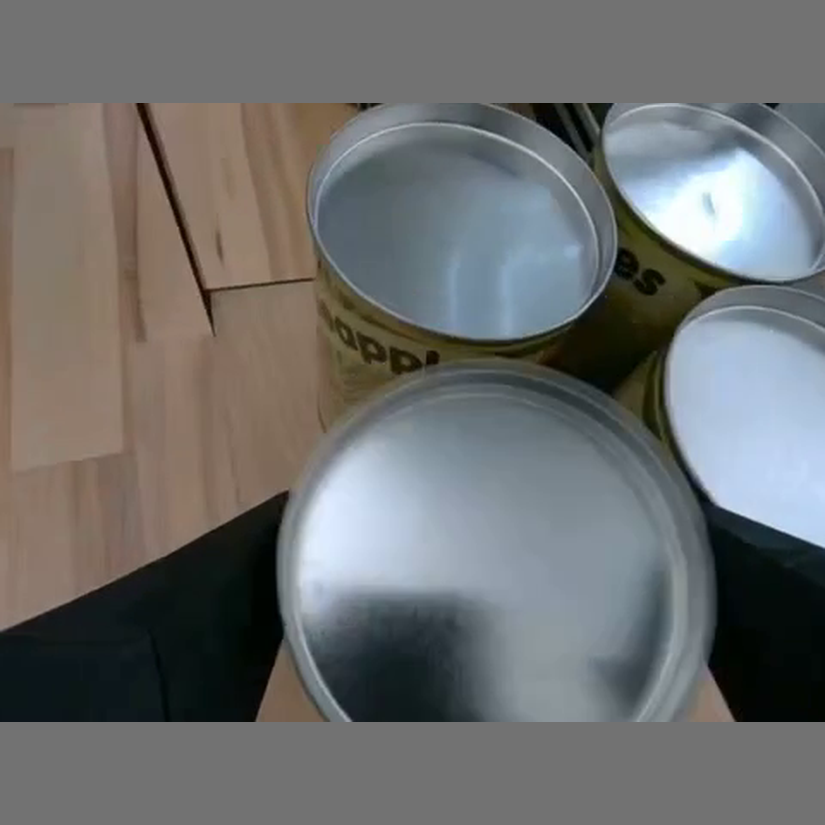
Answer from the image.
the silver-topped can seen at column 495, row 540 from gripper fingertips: 0.025 m.
